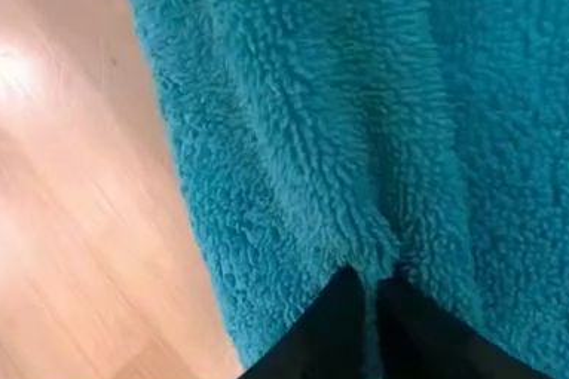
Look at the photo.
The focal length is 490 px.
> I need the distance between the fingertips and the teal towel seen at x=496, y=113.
It's 1.8 inches.
